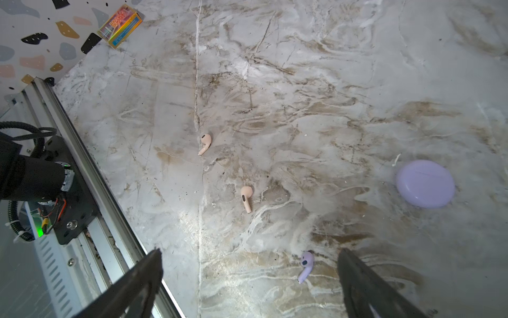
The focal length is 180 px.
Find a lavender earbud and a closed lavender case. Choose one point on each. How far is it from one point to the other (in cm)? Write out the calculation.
Lavender earbud: pixel (305, 264), depth: about 19.5 cm
Closed lavender case: pixel (425, 183), depth: about 18.9 cm
Offset in the image plane: about 15.1 cm
Depth offset = 19.5 - 18.9 = 0.6 cm
Distance = sqrt(offset in the image plane^2 + depth offset^2) = sqrt(15.1^2 + 0.6^2) = 15.1 cm
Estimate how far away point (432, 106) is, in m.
0.23
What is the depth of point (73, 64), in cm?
47.0
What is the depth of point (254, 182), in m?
0.25
